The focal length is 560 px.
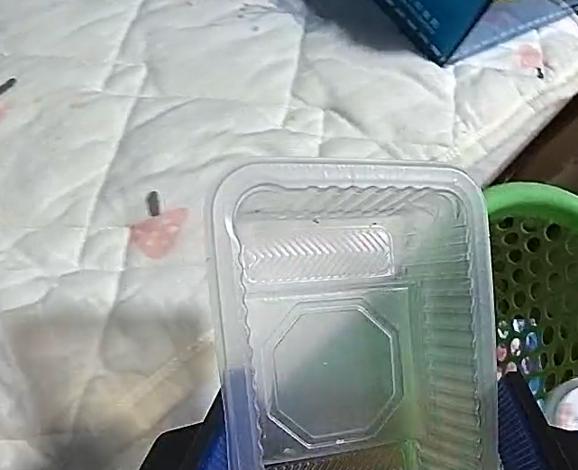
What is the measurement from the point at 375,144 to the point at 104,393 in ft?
0.483

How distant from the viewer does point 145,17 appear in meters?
0.233

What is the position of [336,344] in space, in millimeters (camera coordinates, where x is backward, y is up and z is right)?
(-140, -28, 12)

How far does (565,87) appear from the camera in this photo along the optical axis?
287 millimetres

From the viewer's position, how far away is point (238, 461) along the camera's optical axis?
0.108 m

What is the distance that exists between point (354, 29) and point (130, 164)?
5.11 inches

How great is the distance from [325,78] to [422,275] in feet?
0.420

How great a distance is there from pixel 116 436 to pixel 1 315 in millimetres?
54

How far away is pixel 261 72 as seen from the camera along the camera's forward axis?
23.4 centimetres

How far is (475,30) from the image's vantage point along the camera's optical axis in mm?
238

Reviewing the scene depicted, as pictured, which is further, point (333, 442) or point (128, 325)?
point (128, 325)

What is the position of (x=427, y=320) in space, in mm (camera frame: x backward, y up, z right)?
(-143, -23, 37)

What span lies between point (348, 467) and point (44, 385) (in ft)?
0.314

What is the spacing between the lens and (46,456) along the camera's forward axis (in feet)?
0.494

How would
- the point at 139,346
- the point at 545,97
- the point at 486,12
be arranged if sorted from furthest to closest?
the point at 545,97
the point at 486,12
the point at 139,346

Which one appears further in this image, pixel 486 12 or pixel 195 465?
pixel 486 12

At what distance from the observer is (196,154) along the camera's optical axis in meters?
0.209

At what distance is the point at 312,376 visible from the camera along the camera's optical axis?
13.7 cm

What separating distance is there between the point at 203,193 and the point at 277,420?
97 millimetres

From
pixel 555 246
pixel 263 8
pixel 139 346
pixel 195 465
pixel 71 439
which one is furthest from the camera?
pixel 555 246

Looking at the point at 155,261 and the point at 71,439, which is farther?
the point at 155,261

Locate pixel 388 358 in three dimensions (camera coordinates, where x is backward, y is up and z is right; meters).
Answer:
(-0.143, -0.033, 0.026)

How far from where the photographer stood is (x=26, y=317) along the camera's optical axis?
167 millimetres
